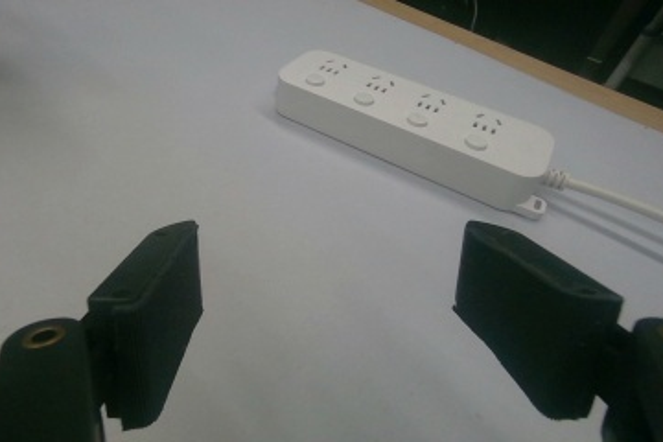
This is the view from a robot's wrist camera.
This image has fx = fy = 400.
What is the true length of the power strip, not its size in pixels, in mm? No need to be exact. Spell it out.
Answer: One hundred eighty-eight millimetres.
